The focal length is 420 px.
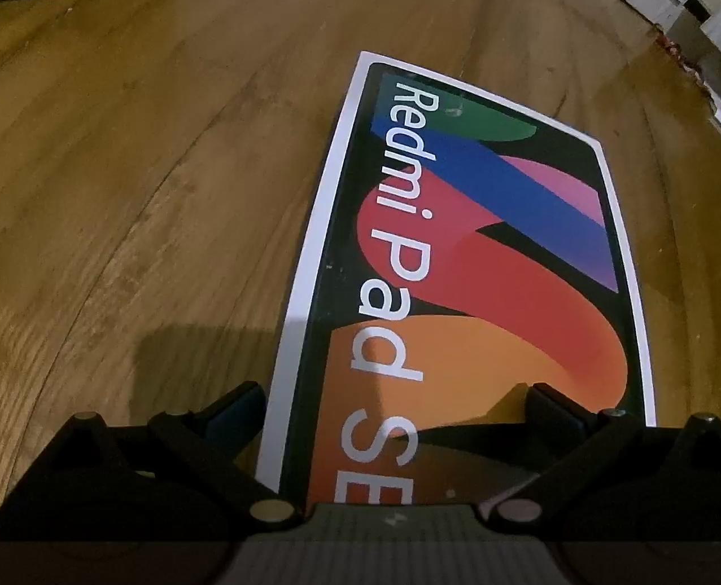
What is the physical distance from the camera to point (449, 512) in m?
0.06

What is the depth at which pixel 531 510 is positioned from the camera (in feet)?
0.19

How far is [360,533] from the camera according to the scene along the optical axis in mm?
55

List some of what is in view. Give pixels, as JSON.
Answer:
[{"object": "wooden table", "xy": [106, 195]}, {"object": "Redmi Pad SE box", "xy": [479, 279]}]

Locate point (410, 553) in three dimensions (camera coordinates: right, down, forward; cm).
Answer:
(0.6, 3.7, 5.1)

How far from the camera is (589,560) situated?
0.04 m

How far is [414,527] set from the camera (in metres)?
0.06

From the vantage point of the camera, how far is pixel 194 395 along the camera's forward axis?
15.9 centimetres

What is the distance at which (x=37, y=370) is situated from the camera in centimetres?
13.9

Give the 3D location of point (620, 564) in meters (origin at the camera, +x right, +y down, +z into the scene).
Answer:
(0.035, 0.037, 0.040)

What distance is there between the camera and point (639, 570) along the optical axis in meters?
0.04
